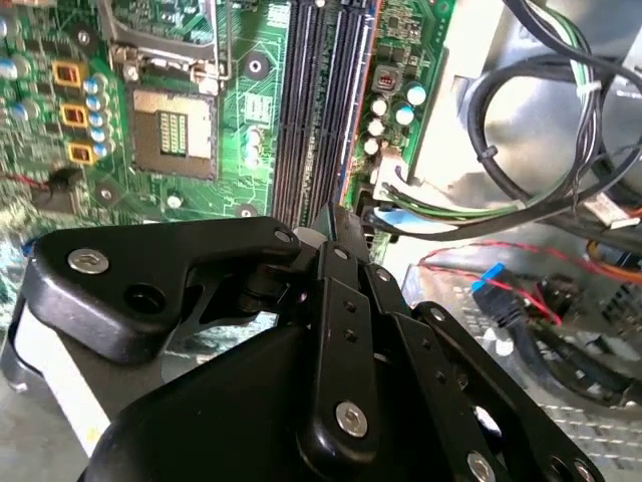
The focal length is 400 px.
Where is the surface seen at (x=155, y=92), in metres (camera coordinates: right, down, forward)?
(-0.076, -0.068, 0.183)

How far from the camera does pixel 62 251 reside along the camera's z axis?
6.8 cm

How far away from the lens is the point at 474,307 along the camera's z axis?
0.698 feet

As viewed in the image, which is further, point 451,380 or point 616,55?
point 616,55

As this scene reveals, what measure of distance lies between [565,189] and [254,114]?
13.7 centimetres

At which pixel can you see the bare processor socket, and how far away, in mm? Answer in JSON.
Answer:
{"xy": [173, 131], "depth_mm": 193}

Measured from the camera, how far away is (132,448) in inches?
2.00

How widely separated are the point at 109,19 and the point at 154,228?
0.412 ft

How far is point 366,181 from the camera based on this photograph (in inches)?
7.95

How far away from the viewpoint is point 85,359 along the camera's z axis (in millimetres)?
64

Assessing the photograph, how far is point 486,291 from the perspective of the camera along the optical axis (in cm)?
20.3

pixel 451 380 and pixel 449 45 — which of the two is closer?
pixel 451 380

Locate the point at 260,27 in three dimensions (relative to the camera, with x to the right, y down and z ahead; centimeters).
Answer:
(-2.6, -9.1, 16.9)

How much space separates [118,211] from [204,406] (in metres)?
0.19

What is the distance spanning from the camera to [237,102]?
18.6 cm

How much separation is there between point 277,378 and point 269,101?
0.477ft

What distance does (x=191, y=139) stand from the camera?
0.19 meters

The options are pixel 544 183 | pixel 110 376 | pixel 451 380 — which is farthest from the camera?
pixel 544 183
